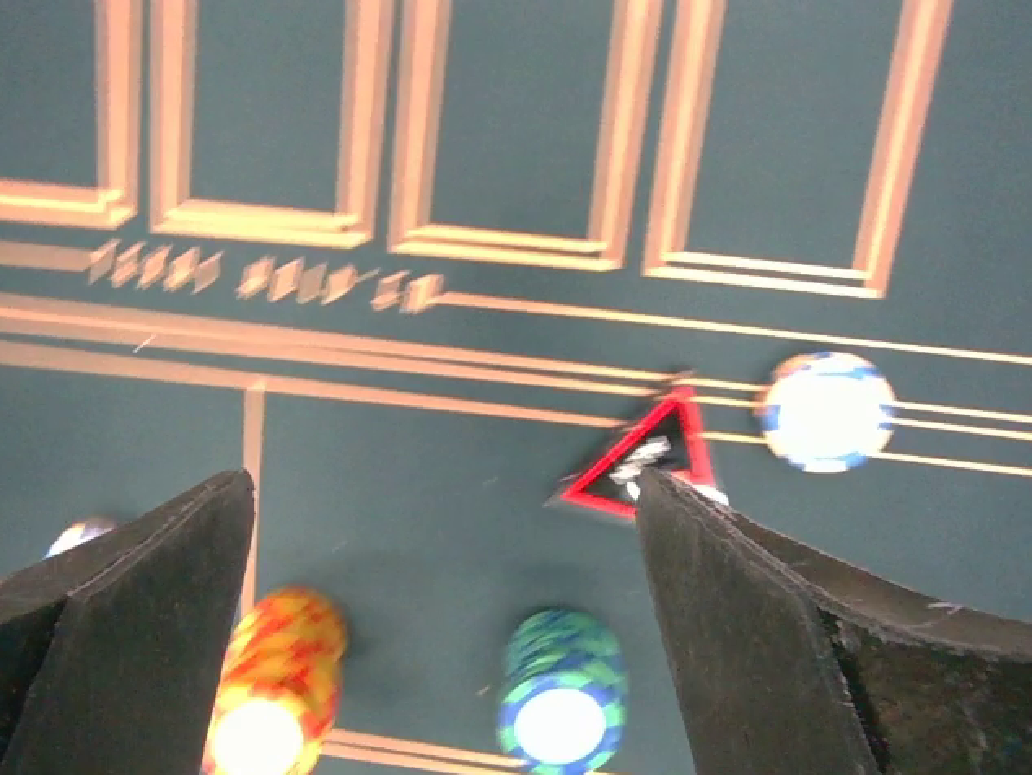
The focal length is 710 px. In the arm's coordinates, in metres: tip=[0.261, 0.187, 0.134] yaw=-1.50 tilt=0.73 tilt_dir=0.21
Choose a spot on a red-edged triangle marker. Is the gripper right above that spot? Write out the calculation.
Red-edged triangle marker: at (658, 443)
Going straight down, the gripper lands at: (484, 439)
Offset right in the image: about 0.063 m
Offset up in the image: about 0.001 m
Image right, in the arm's axes = (cos(yaw), sin(yaw)) = (cos(-1.50), sin(-1.50)) = (0.071, -0.997)
Image up, in the arm's axes = (-sin(yaw), cos(yaw)) = (0.997, 0.071)
Move = offset right * image right + offset up * image up = 0.063 * (0.071, -0.997) + 0.001 * (0.997, 0.071) = (0.005, -0.063) m
Target = tip + move = (0.261, 0.187) + (0.005, -0.063) = (0.266, 0.124) m
Length of the move = sqrt(0.005^2 + (-0.063)^2) = 0.063 m
Lined up (within 0.02 m)? 0.063 >= 0.02, so no
